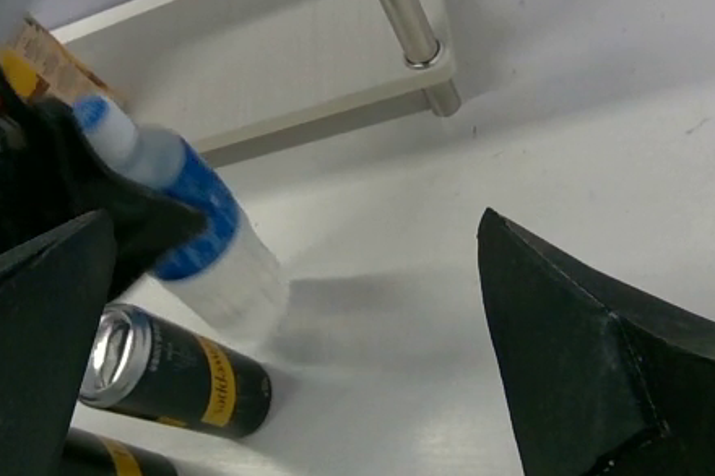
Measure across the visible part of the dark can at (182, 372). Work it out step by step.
Real span: about 5.2 cm
Opposite edges: (168, 423), (193, 334)
Apparent span = sqrt((193 - 168)^2 + (423 - 334)^2) = 92 px
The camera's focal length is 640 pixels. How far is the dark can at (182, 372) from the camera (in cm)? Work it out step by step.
Depth = focal length * real span / apparent span = 640 * 5.2 / 92 = 36.2 cm
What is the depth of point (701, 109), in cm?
42.8
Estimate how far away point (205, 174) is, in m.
0.327
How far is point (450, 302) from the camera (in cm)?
42.9
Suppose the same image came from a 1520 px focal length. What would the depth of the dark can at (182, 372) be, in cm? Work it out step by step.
Depth = focal length * real span / apparent span = 1520 * 5.2 / 92 = 85.9 cm
